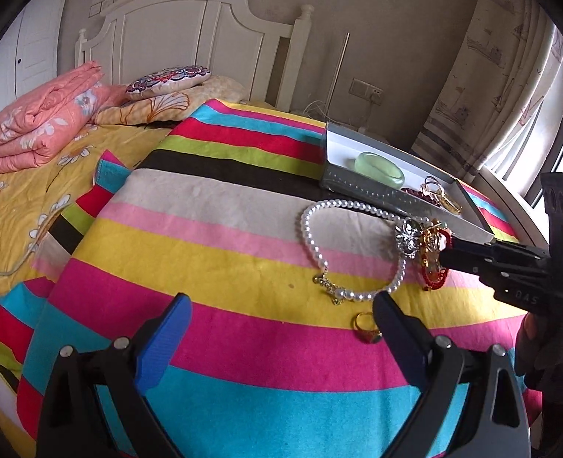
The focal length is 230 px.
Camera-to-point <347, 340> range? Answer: ~5.2 inches
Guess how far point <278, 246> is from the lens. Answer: ~7.0 inches
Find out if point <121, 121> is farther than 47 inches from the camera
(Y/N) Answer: N
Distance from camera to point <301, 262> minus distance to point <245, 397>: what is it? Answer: ~2.9 inches
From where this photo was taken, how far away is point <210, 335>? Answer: ~4.6 inches
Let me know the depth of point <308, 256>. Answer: ~7.0 inches
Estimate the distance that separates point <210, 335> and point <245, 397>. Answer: ~1.6 inches
